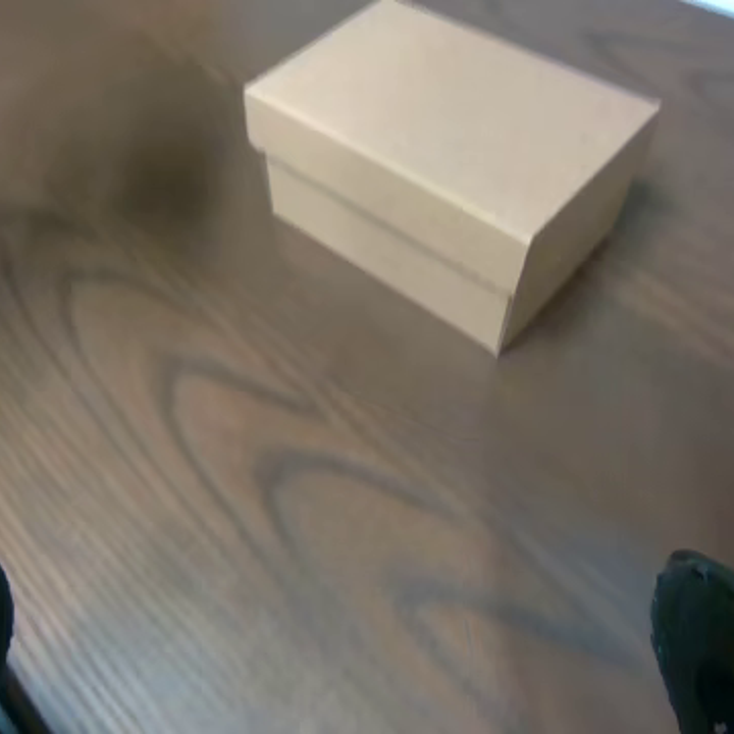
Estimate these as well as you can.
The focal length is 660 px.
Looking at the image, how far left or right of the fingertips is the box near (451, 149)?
right 2.5 in
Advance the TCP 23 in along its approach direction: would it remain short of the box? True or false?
false
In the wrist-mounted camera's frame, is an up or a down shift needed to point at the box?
up
